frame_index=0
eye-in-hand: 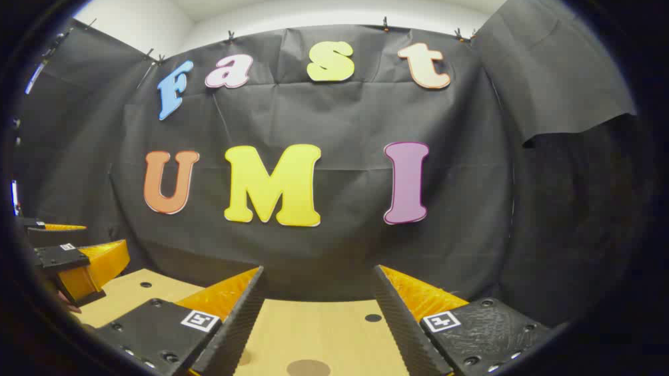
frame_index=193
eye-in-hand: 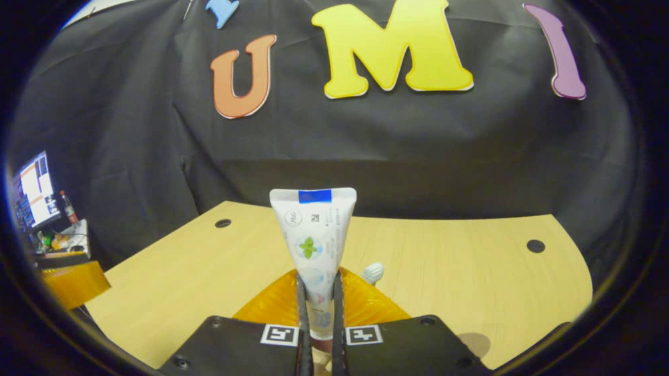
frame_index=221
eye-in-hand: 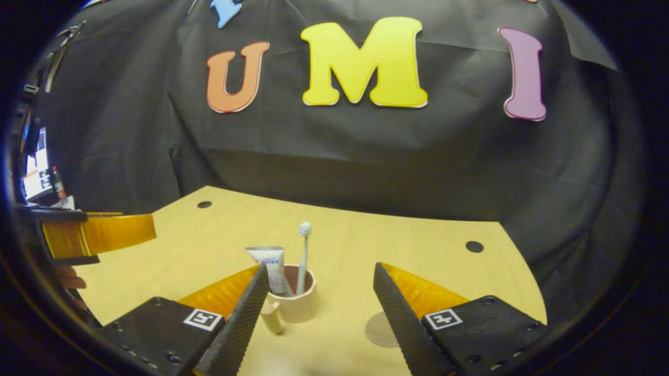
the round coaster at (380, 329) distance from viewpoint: 256 mm
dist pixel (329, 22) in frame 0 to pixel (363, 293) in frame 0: 1407 mm
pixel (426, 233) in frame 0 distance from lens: 678 mm
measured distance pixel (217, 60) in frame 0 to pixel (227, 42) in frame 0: 144 mm
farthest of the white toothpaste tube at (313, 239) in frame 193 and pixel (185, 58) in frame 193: pixel (185, 58) in frame 193
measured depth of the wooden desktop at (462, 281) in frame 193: 293 mm
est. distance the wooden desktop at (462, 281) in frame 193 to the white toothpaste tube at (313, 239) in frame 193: 342 mm
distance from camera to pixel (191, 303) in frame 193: 255 mm
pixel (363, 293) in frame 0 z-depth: 692 mm
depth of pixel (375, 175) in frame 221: 580 mm
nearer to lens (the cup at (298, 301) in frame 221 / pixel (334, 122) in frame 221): the cup at (298, 301) in frame 221
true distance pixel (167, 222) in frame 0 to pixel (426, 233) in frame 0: 954 mm
